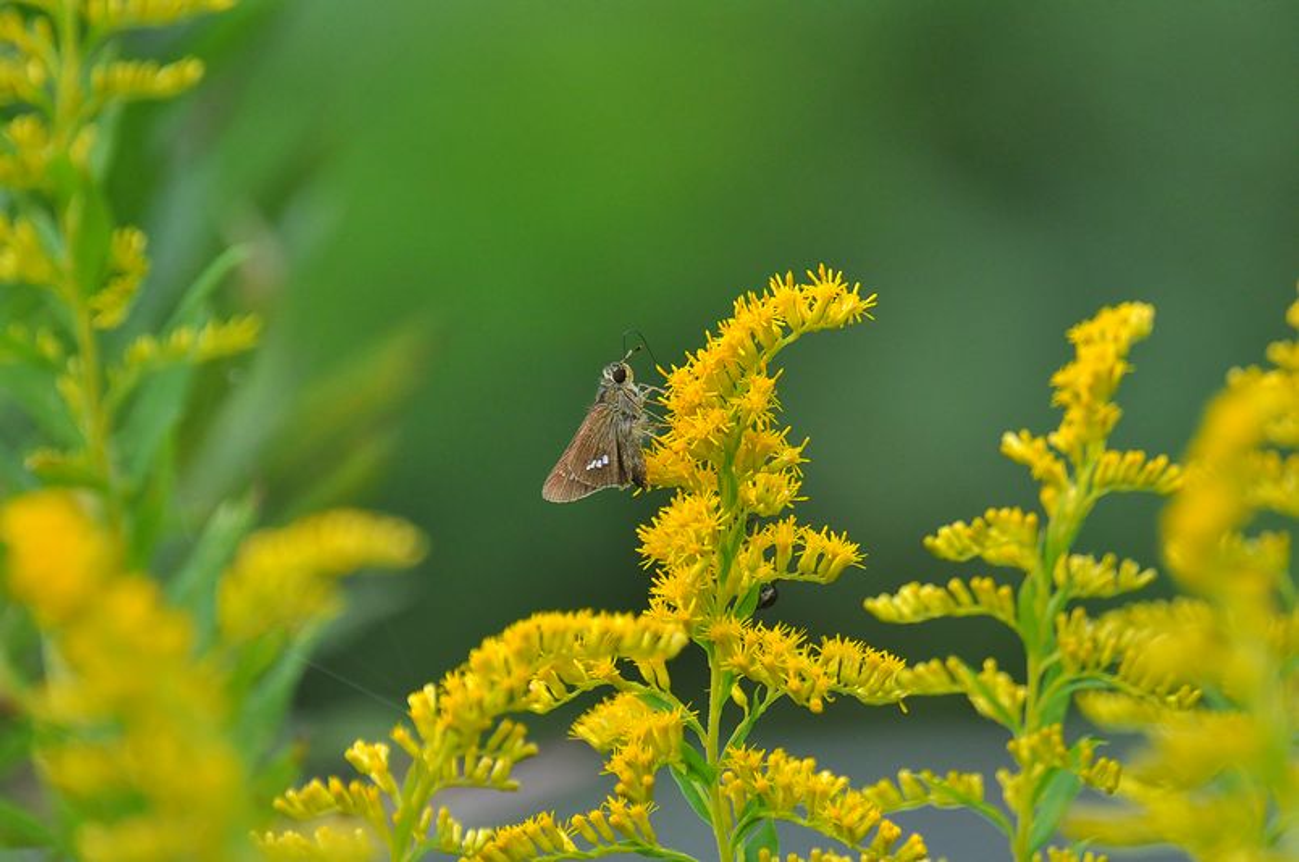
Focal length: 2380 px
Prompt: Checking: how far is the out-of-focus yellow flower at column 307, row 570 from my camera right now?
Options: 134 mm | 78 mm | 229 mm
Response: 229 mm

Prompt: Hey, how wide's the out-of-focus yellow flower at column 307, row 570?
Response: 10 mm

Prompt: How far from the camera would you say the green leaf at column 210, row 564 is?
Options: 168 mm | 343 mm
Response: 343 mm

